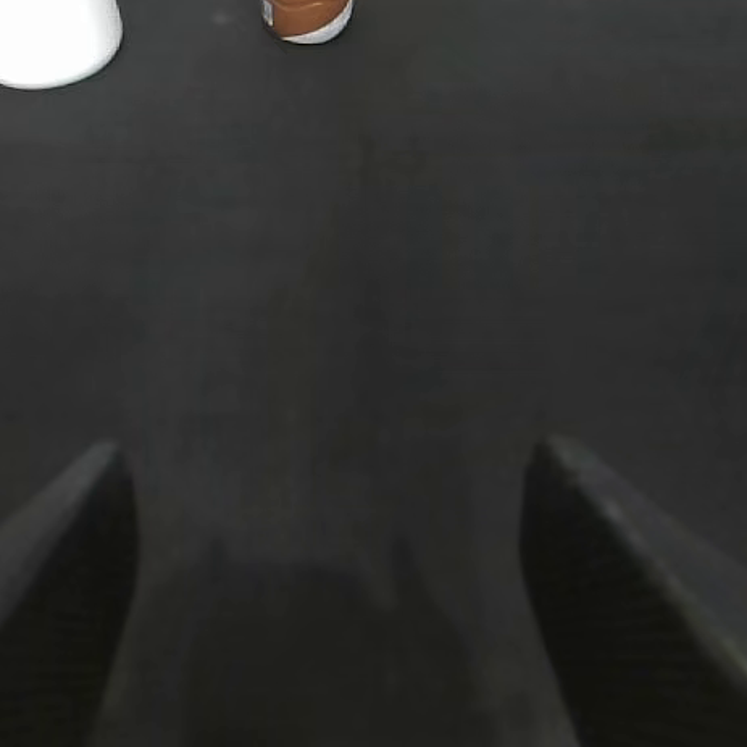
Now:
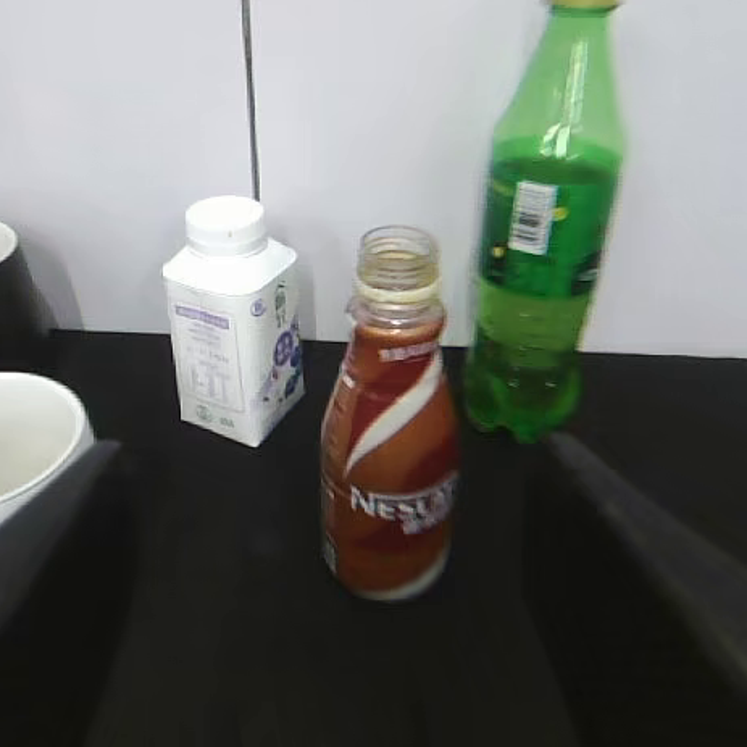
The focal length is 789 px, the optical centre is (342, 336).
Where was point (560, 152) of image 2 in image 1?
out of view
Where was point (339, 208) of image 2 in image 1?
out of view
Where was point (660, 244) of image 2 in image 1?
out of view
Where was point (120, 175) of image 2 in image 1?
out of view
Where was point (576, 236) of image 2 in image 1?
out of view
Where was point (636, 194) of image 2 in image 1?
out of view
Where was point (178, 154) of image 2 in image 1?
out of view
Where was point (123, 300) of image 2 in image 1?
out of view
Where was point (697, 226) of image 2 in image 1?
out of view
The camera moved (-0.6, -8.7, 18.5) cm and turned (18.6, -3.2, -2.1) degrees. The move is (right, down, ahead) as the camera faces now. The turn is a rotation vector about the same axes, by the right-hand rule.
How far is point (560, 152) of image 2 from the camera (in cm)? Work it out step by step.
Match in image 1: out of view, so can't triangulate
Depth by eye ≈ 35.2 cm
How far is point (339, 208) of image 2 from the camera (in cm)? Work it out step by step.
Match in image 1: out of view, so can't triangulate
Depth by eye ≈ 48.1 cm
